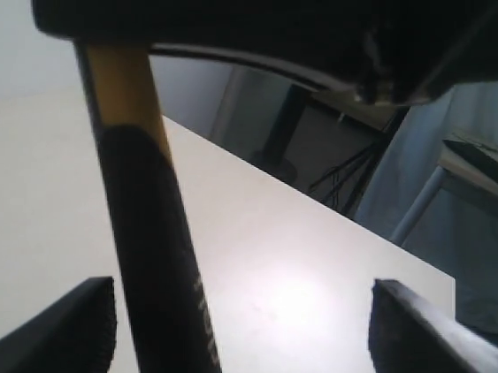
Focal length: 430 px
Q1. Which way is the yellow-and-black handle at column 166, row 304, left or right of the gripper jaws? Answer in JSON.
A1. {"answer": "left"}

